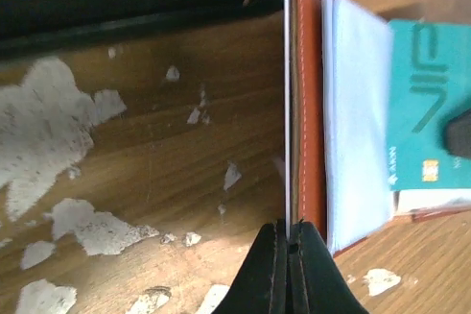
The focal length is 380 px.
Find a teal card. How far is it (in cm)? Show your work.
Location: (438, 58)
Endpoints: (434, 188), (438, 23)
Span in the image = √((438 - 434)² + (188 - 23)²) = 165 px
Physical span ≈ 8.5 cm
Distance = focal length · physical span / span in the image = 380 · 8.5 / 165 = 19.6 cm
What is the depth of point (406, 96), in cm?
18.9
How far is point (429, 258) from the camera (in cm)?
22.0
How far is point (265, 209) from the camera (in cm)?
14.7
